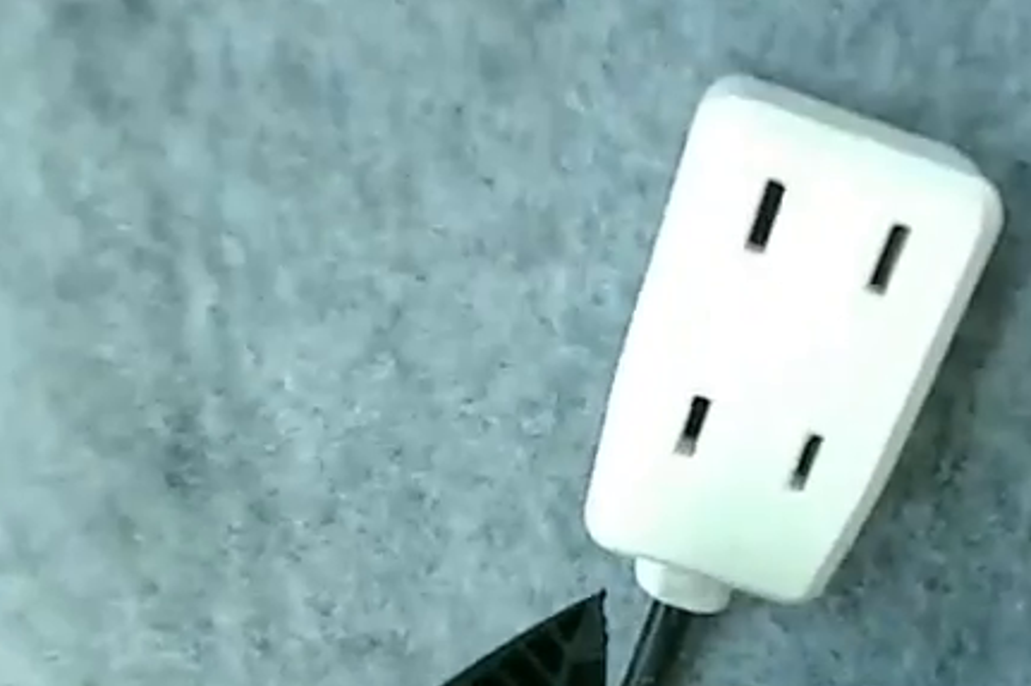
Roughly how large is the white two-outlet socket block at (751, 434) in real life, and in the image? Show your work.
Real size ≈ 6.0 cm
Edge pixels: (689, 609), (866, 119)
Size in the image = √((866 − 689)² + (609 − 119)²) = 521 px
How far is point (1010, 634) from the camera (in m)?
0.14
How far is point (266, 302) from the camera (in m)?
0.13
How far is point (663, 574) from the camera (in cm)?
13.0
